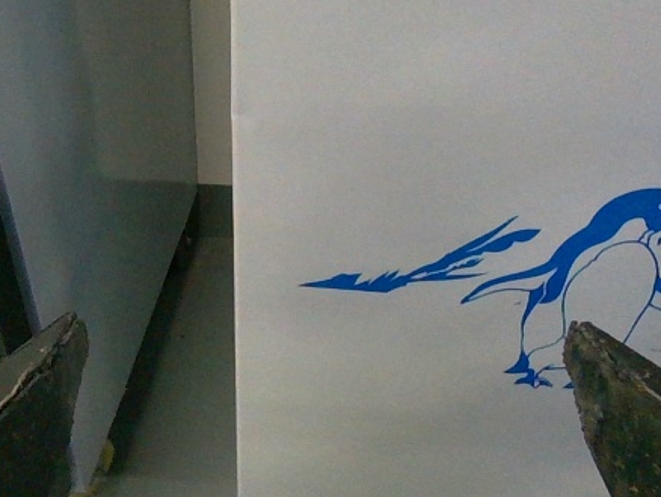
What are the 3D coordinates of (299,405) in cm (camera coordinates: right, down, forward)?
(-1.9, 9.2, 36.2)

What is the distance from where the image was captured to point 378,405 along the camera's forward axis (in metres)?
0.362

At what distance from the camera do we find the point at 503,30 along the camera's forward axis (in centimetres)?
23.4

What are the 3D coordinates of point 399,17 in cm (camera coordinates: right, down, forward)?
(2.6, -8.9, 23.0)

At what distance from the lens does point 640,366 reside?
0.091 meters

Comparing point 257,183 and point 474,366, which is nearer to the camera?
point 257,183

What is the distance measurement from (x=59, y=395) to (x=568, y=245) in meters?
0.260

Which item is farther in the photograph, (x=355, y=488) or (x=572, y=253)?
(x=355, y=488)

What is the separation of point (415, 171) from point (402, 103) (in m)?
0.034

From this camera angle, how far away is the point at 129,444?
69.6 cm

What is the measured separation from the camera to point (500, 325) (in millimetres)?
328

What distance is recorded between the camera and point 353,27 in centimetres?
23.2

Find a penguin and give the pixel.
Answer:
[610,281]

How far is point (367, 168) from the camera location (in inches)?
10.65

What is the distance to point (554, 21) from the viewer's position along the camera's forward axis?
232 mm

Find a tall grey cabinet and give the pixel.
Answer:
(77, 98)

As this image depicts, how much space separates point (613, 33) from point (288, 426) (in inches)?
10.64

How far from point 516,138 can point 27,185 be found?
0.307 metres

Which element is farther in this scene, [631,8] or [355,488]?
[355,488]
